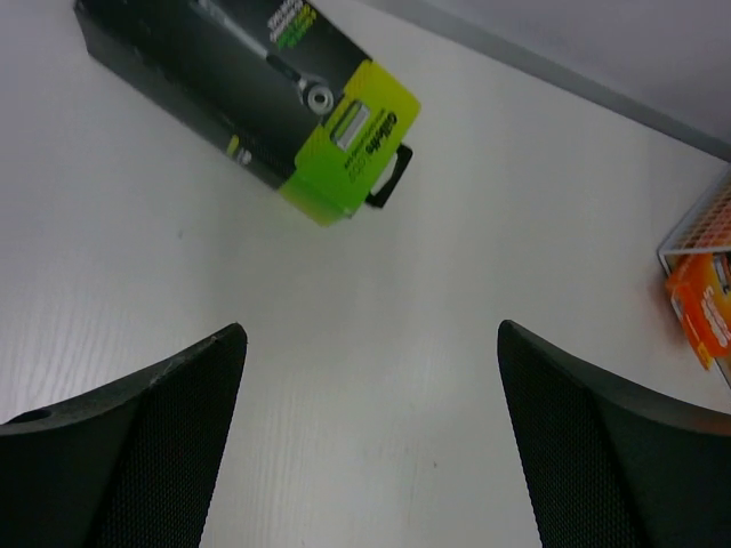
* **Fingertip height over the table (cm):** 17.4
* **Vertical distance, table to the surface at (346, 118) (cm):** 5.3
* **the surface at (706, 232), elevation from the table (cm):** 2.8
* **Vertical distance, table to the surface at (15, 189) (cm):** 0.0
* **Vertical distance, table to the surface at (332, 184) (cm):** 5.2
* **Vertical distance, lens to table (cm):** 31.1
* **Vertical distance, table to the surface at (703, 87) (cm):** 4.2
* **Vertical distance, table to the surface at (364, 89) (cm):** 5.3
